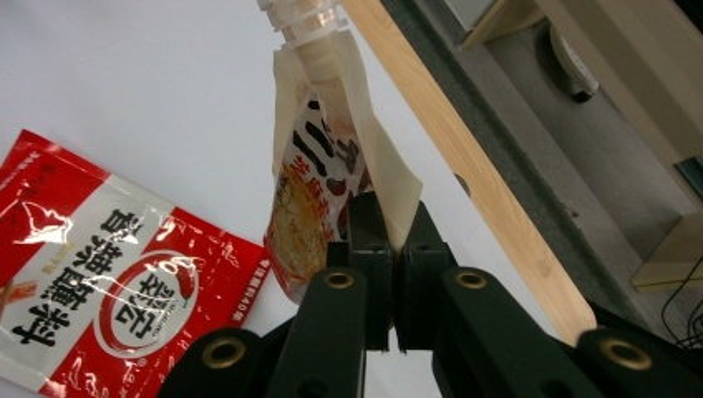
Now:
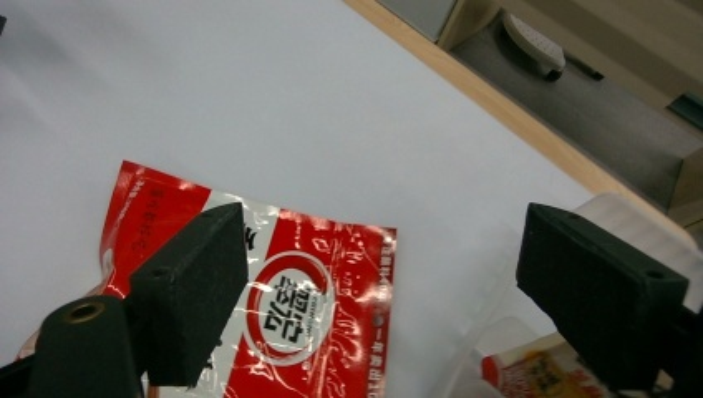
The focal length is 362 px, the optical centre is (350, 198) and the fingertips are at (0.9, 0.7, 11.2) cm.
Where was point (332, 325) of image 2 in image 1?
[181, 331]
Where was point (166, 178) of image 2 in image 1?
[65, 154]
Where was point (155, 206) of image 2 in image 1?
[40, 182]
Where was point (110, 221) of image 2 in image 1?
out of view
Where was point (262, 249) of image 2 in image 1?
[142, 243]
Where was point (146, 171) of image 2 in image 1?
[45, 144]
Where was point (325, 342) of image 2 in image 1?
[169, 344]
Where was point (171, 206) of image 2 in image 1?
[58, 185]
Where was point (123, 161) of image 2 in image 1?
[23, 130]
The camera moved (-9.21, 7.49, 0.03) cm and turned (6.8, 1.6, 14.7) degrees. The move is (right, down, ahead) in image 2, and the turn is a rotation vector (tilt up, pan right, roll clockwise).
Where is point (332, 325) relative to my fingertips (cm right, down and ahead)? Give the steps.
Same point in image 1: (181, 331)
Lens distortion: small
Without the rotation = (181, 331) rotated by (-6.8, -1.6, -14.7) degrees = (206, 428)
Shift in x = 206 - 332 = -126 px
Pixels from centre = 206 - 350 = -144 px
Depth = (focal length · move right - pixels from centre · move ahead) / shift = (362 · (-9.21) - (-144) · 0.03) / (-126) = (-3334.02 - (-4.32)) / (-126) = -3329.7 / (-126) = 26.4 cm
Right of the camera = (x - centre x) · depth / focal length = (332 - 350) · 26.4 / 362 = -1.3 cm
Down from the camera = (y - centre y) · depth / focal length = (325 - 198) · 26.4 / 362 = 9.3 cm
From the fingertips = (right, down, depth) - fingertips = (-1.3, 9.3, 26.4) - (0.9, 0.7, 11.2) = (-2.2, 8.6, 15.2) cm
If I closed now, would that point be between the fingertips? no
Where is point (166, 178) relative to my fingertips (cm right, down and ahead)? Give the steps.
Same point in image 1: (65, 154)
Lens distortion: small
Without the rotation = (65, 154) rotated by (-6.8, -1.6, -14.7) degrees = (51, 273)
Shift in x = 51 - 166 = -115 px
Pixels from centre = 51 - 350 = -299 px
Depth = (focal length · move right - pixels from centre · move ahead) / shift = (362 · (-9.21) - (-299) · 0.03) / (-115) = (-3334.02 - (-8.97)) / (-115) = -3325.05 / (-115) = 28.9 cm
Right of the camera = (x - centre x) · depth / focal length = (166 - 350) · 28.9 / 362 = -14.7 cm
Down from the camera = (y - centre y) · depth / focal length = (178 - 198) · 28.9 / 362 = -1.6 cm
From the fingertips = (right, down, depth) - fingertips = (-14.7, -1.6, 28.9) - (0.9, 0.7, 11.2) = (-15.6, -2.3, 17.7) cm
If I closed now, would that point be between the fingertips? no
